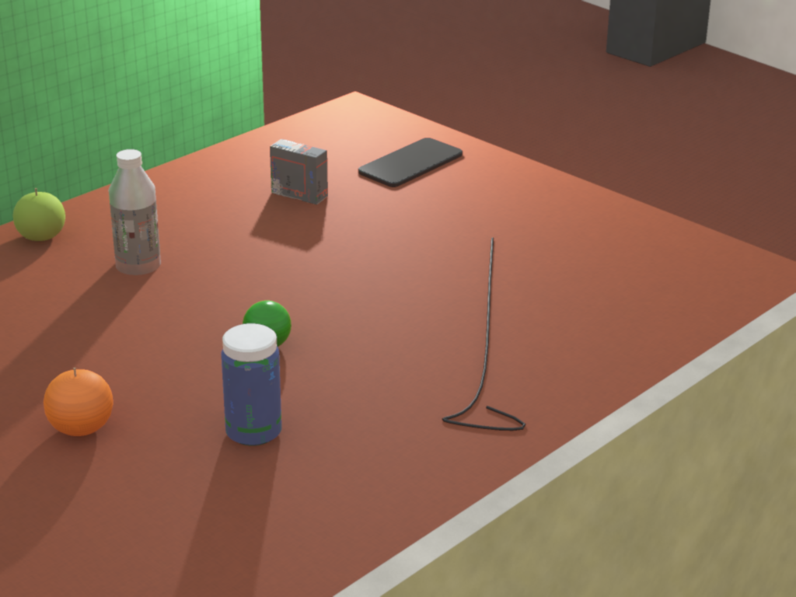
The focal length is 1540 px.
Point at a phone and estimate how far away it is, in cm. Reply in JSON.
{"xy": [410, 162], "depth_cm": 225.3}
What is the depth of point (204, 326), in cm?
186.0
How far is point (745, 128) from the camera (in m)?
3.925
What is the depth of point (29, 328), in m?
1.854
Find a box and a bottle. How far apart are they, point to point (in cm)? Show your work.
Box: at (298, 171), depth ≈ 213.7 cm
Bottle: at (134, 217), depth ≈ 192.9 cm
Offset in the image plane ≈ 20.6 cm
Depth offset = 213.7 - 192.9 = 20.8 cm
Distance = sqrt(offset in the image plane^2 + depth offset^2) = sqrt(20.6^2 + 20.8^2) = 29.3 cm
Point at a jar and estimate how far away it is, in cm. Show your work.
Pixel: (251, 384)
Edge pixels: (248, 324), (255, 445)
Size in pixels = sqrt((255 - 248)^2 + (445 - 324)^2) = 121 px
True size ≈ 12.9 cm
Distance = focal length * true size / size in pixels = 1540 * 12.9 / 121 = 164.2 cm
